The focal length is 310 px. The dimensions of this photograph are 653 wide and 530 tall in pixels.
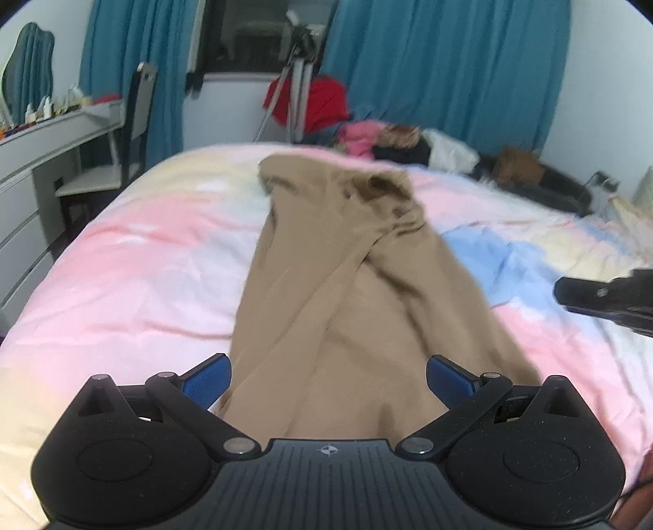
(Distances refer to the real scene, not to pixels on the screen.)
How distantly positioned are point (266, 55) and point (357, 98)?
62.2cm

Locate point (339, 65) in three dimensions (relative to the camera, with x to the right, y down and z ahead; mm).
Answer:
(31, -1151, 1322)

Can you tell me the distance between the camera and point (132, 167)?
1.203m

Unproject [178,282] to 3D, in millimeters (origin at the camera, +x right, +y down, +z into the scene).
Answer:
(-151, -1, 272)

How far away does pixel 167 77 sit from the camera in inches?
46.49

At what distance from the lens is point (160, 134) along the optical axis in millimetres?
1357

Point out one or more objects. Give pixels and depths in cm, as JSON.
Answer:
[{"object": "pastel bedspread", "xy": [143, 265], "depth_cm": 28.0}, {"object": "red garment", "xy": [323, 102], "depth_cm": 120.4}, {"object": "tripod", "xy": [298, 82], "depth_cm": 98.6}, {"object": "chair", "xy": [135, 122], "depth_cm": 95.1}, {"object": "tan garment", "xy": [347, 265], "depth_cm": 32.6}]

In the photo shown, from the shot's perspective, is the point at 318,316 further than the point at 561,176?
No

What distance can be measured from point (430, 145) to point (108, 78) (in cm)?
183.3

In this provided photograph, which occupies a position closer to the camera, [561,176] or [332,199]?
[332,199]

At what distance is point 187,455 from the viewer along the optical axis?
5.3 cm

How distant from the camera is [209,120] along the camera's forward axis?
1.478 meters

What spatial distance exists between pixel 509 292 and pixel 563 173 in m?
1.758

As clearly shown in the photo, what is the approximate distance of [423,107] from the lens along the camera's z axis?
5.041 feet

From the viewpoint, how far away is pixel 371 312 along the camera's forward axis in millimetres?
284

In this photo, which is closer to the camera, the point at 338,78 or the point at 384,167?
the point at 384,167

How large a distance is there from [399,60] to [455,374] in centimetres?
179.2

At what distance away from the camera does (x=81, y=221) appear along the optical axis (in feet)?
4.547
